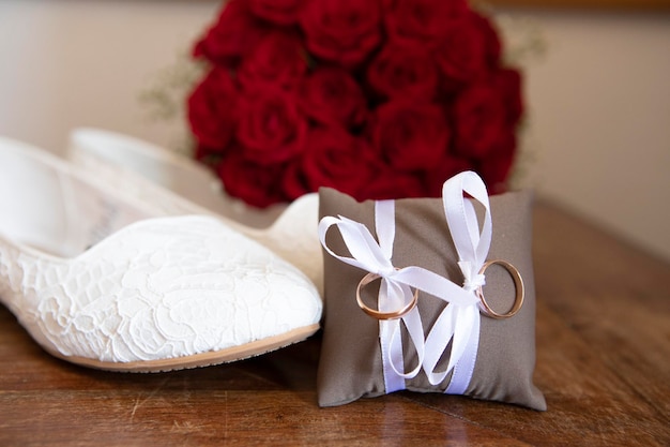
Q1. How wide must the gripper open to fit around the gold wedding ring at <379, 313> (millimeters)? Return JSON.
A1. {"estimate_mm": 19}

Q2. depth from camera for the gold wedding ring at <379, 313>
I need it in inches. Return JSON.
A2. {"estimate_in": 14}

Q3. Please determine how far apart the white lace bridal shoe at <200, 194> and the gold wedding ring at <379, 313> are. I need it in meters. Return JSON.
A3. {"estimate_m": 0.25}

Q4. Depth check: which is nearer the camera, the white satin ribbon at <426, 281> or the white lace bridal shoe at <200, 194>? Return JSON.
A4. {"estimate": "white satin ribbon"}

